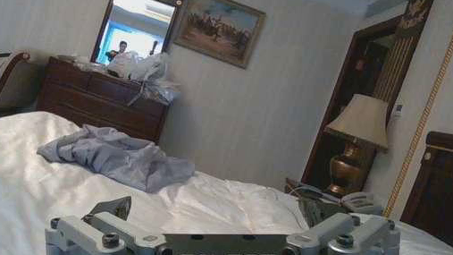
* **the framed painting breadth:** 0.77 metres.
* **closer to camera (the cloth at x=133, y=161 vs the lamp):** The cloth.
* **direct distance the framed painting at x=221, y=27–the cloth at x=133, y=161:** 2.70 metres.
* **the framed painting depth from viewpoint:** 3.65 metres.
